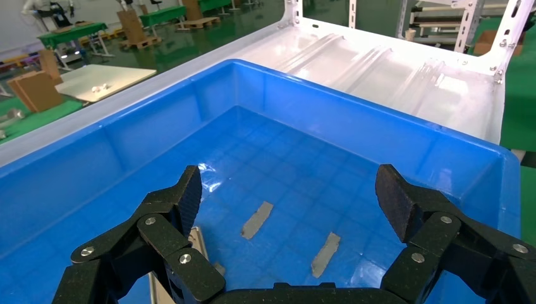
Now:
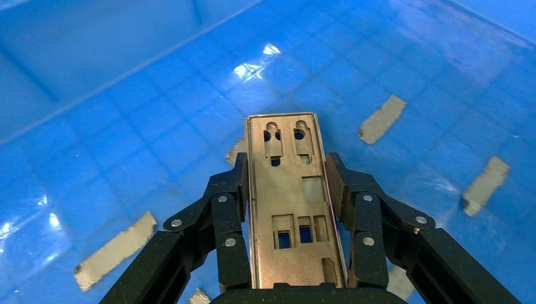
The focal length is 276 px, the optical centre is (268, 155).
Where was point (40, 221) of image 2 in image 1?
out of view
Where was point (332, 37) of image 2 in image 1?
[223, 166]
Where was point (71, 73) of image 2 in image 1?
[15, 225]
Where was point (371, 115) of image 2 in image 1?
[249, 218]
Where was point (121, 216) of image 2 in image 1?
out of view
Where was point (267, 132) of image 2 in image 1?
hidden
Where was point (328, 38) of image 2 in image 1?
[220, 168]
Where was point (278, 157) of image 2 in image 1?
hidden
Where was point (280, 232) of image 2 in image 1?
out of view
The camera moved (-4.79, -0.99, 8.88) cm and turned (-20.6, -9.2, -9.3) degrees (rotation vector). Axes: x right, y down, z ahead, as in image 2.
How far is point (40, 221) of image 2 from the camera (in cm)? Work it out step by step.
Match in image 1: out of view, so can't triangulate
Depth ~ 16.3 cm
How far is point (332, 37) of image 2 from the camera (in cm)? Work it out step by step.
Match in image 1: (223, 166)
Lens distortion: small
With the camera's turn undone = (223, 166) rotated by (20.6, 9.2, 9.3) degrees = (274, 60)
Shift in x = 274 - 332 = -58 px
Pixels from centre = 274 - 268 = 6 px
Depth = (focal length * move right - pixels from centre * move ahead) / shift = (276 * (-4.79) - 6 * 8.88) / (-58) = (-1322.04 - 53.28) / (-58) = -1375.32 / (-58) = 23.7 cm
